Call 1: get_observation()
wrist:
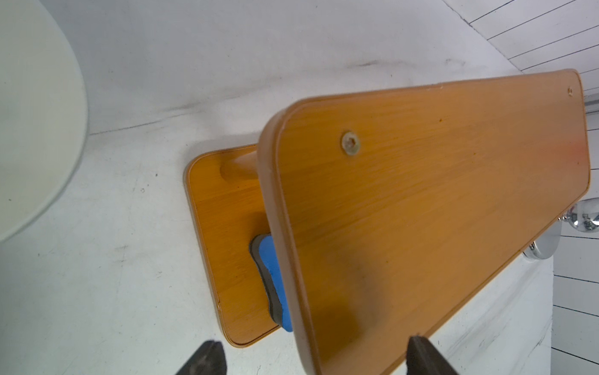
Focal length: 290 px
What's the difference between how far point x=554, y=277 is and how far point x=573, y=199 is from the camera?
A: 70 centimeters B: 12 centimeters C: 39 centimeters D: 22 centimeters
C
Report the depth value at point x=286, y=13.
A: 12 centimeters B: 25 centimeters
B
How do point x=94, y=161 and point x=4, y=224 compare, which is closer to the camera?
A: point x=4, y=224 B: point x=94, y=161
A
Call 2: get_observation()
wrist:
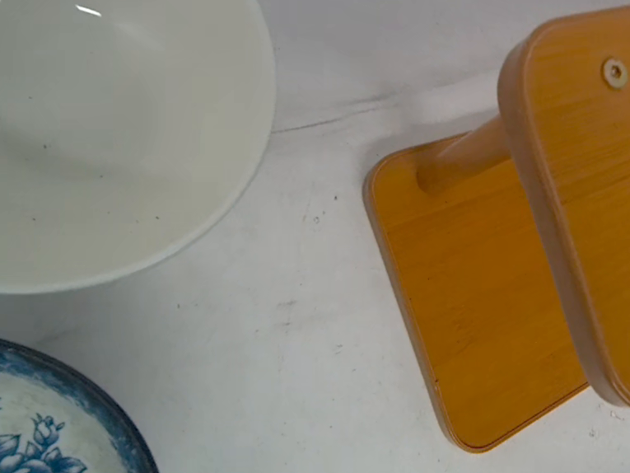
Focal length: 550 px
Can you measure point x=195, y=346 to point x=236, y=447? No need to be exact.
4 centimeters.
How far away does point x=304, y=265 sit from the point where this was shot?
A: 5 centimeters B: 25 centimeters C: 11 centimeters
B
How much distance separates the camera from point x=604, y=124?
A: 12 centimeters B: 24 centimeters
A
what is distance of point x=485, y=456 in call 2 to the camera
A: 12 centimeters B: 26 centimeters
B
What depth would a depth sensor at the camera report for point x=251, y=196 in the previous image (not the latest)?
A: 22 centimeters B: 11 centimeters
A
